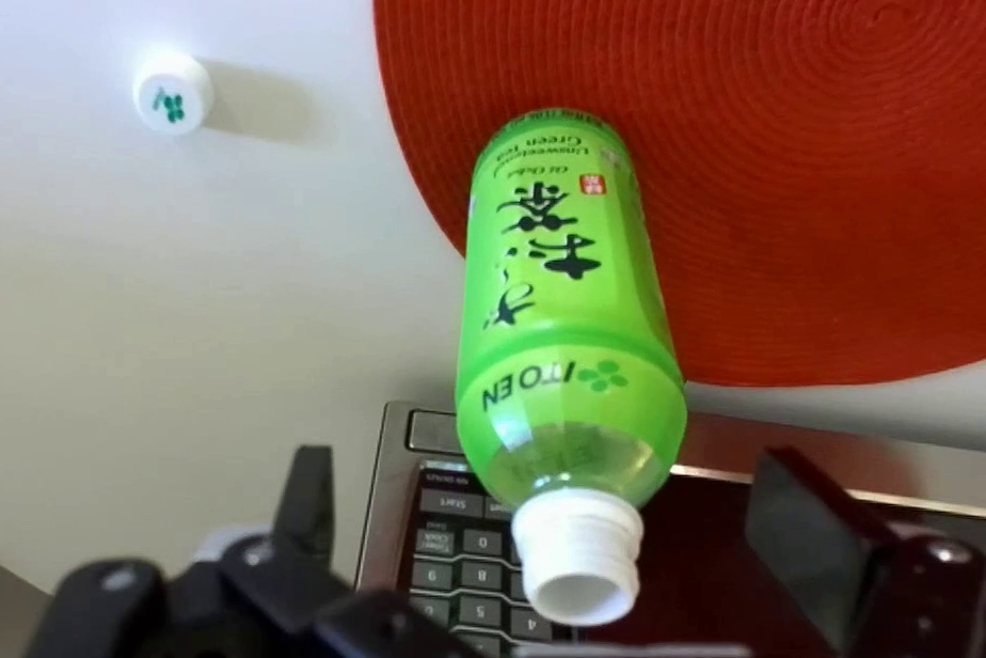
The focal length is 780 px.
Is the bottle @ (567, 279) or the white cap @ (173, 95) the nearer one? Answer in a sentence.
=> Comparing the bottle @ (567, 279) with the white cap @ (173, 95), the nearer to the camera is the bottle.
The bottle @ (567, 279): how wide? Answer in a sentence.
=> The span of the bottle @ (567, 279) from edge to edge is 6.3 centimetres.
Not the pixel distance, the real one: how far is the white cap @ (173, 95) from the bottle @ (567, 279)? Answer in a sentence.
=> In the real scene, the white cap @ (173, 95) and the bottle @ (567, 279) are separated by 19.3 centimetres, point to point.
